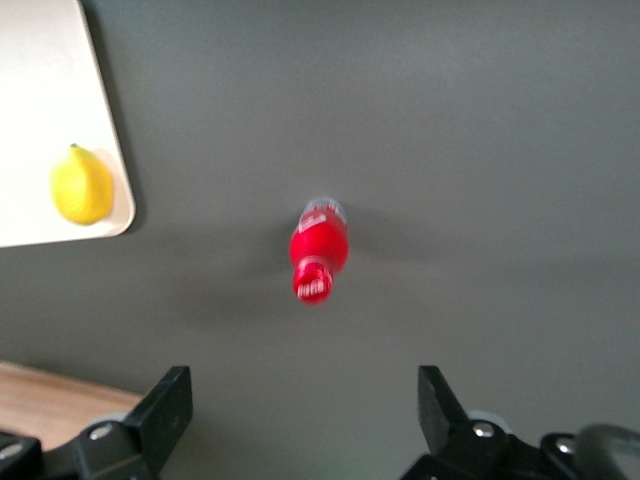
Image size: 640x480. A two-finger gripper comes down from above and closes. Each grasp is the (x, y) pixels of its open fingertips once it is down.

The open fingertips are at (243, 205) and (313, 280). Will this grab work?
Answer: No

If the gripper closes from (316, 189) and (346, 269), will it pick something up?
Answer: No

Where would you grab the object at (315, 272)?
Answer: [[278, 287], [349, 241]]

